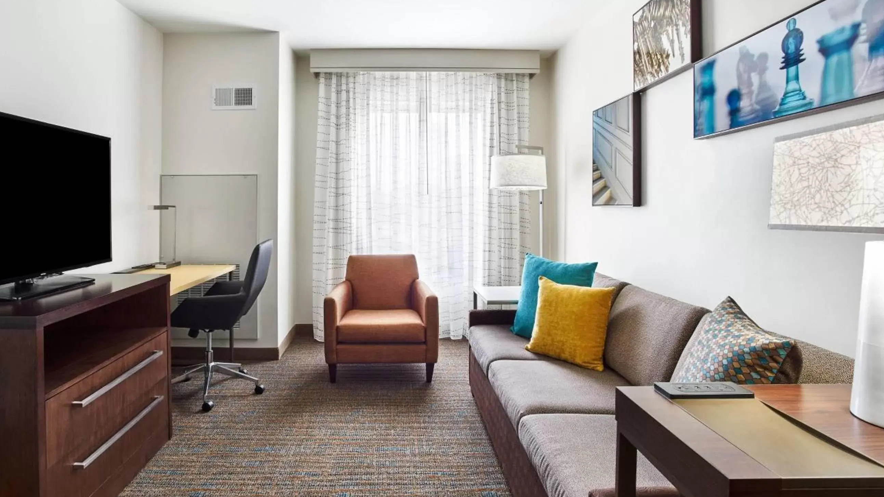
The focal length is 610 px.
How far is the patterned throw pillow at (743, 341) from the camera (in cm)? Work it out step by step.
Endpoints: (675, 367), (801, 367)
Real size ~ 36.1 cm
Apparent size = 801 - 675 = 126 px
Distance from the camera = focal length * real size / apparent size = 610 * 36.1 / 126 = 174.8 cm
